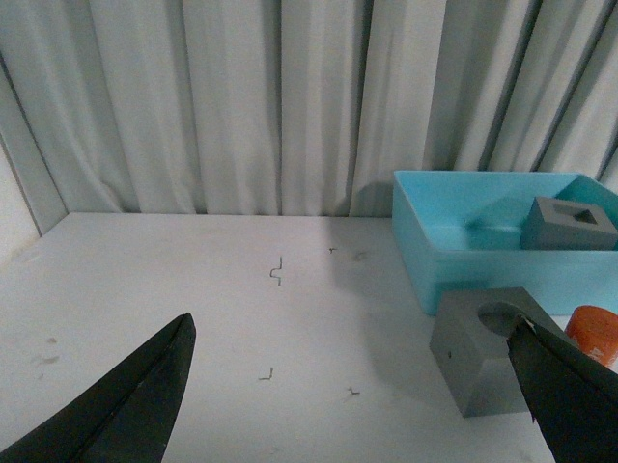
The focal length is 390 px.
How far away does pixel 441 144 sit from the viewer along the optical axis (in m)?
0.622

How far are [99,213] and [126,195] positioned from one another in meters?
0.066

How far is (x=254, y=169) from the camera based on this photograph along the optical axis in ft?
2.109

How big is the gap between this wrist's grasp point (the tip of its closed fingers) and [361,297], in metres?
0.415

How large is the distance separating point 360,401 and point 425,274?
0.557ft

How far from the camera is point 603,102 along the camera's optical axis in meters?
0.562

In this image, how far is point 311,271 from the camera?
0.556 meters

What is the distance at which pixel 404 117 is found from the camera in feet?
1.871

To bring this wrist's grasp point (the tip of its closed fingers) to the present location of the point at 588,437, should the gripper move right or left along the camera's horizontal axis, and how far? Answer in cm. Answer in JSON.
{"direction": "right", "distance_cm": 4.6}

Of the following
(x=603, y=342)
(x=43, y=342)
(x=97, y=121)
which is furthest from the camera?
(x=97, y=121)

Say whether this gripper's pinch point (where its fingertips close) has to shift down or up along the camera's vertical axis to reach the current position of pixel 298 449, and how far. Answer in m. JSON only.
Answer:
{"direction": "down", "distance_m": 0.164}

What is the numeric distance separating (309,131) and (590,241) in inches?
16.42

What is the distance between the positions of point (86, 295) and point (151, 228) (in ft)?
0.574

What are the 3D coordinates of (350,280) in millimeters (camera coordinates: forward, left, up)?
(540, -57, -60)

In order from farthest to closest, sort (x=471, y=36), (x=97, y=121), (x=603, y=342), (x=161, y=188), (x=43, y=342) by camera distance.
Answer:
(x=161, y=188), (x=97, y=121), (x=471, y=36), (x=43, y=342), (x=603, y=342)

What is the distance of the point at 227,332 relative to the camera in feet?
1.492

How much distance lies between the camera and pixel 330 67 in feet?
1.774

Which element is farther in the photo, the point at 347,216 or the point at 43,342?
the point at 347,216

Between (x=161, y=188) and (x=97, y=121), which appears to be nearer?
(x=97, y=121)

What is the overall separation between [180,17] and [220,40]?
0.204 feet

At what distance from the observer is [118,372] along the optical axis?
0.076 meters

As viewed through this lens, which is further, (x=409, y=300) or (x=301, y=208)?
(x=301, y=208)

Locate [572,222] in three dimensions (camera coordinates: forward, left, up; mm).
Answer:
(514, -354, 20)

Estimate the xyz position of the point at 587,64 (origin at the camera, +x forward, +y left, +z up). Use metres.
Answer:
(0.547, -0.399, 0.248)

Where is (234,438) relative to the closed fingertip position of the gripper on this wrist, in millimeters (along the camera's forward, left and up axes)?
(241, 76, -159)

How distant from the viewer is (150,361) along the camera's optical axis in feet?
0.259

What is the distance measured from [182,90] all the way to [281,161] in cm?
18.3
